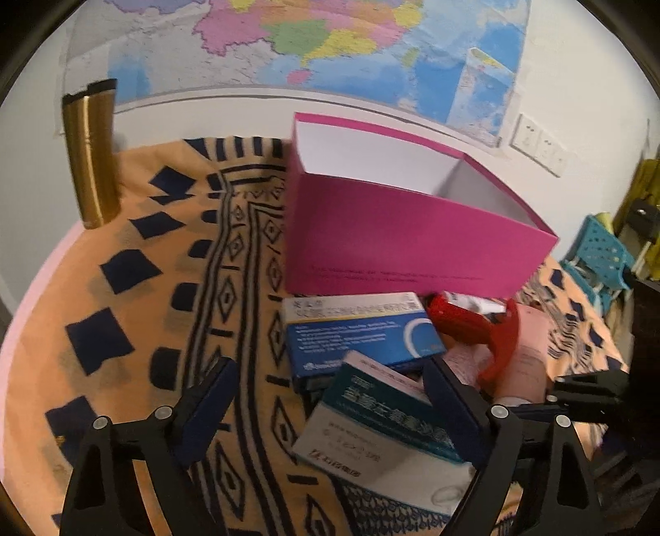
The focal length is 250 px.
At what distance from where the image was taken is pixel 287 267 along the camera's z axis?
193 millimetres

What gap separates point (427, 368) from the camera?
0.342ft

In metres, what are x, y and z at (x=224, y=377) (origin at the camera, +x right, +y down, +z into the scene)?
(-0.044, 0.036, 0.093)

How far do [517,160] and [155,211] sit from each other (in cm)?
69.8

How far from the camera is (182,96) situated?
263 mm

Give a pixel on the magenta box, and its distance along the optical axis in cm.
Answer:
(404,247), 18.4 cm

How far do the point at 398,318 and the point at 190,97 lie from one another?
436mm

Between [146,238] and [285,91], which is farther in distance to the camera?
[285,91]

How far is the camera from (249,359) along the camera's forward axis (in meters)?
0.161

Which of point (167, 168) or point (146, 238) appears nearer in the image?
point (146, 238)

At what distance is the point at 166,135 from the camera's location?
303 millimetres

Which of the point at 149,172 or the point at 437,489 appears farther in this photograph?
the point at 149,172

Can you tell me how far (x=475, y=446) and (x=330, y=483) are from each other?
89mm

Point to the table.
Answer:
(38, 285)

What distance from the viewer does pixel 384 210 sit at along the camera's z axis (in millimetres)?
158

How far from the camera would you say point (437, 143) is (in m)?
0.335

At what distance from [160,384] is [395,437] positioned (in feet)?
0.474

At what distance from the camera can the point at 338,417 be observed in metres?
0.110

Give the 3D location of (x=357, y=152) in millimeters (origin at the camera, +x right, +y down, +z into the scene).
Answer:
(39, -207, 342)
